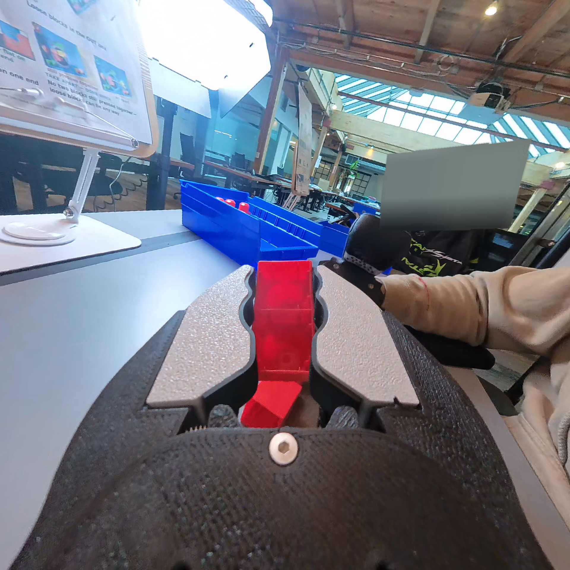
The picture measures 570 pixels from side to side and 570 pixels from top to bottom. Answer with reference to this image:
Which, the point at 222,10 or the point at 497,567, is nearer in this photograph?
the point at 497,567

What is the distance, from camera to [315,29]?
4174 mm

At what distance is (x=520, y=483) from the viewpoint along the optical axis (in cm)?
21.9

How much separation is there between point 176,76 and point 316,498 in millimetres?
838

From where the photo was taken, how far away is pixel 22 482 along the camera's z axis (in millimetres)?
128

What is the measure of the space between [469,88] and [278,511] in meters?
5.860

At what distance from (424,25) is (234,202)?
4.609m

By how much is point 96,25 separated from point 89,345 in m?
0.407

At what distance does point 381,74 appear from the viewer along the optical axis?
427.3 centimetres

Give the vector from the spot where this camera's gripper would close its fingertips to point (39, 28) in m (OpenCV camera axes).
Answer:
(-0.264, -0.267, 0.113)

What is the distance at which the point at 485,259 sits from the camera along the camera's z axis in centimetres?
99.5

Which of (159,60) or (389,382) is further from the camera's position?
(159,60)

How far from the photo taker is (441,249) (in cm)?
101.8

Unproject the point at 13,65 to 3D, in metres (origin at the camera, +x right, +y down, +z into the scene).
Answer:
(-0.274, -0.222, 0.242)

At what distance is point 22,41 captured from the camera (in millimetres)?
246

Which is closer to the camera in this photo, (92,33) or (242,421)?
(242,421)

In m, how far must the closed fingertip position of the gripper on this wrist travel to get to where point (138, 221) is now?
0.514

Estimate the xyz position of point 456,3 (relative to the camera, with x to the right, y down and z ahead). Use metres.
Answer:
(2.166, -3.564, 3.027)

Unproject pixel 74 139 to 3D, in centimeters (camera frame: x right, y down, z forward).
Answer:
(-26.3, -18.1, 29.9)

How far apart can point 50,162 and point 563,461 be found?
7.913 ft

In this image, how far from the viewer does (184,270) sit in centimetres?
39.1

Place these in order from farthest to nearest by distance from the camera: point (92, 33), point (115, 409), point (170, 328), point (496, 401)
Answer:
point (496, 401) → point (92, 33) → point (170, 328) → point (115, 409)

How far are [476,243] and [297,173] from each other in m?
0.830

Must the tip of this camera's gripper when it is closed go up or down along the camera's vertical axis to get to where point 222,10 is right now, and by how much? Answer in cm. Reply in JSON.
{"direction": "up", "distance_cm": 50.4}

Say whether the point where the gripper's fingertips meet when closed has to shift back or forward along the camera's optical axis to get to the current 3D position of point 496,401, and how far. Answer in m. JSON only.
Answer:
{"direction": "forward", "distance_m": 0.292}

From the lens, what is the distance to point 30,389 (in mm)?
169

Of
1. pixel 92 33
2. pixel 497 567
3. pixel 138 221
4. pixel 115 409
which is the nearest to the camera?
pixel 497 567
